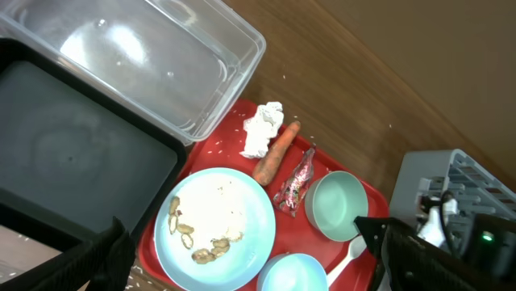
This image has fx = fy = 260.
- Depth to the pale blue plate at 224,274, please.
- about 40.0cm
- What's the distance between the gripper's fingertips and the red tray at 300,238?
- about 39.6cm
- lateral/vertical alignment correction for the pale blue plate at 224,274
- left: 5.2cm, then down: 28.0cm
- Euclidean distance, fingertips → the orange carrot?
- about 32.6cm
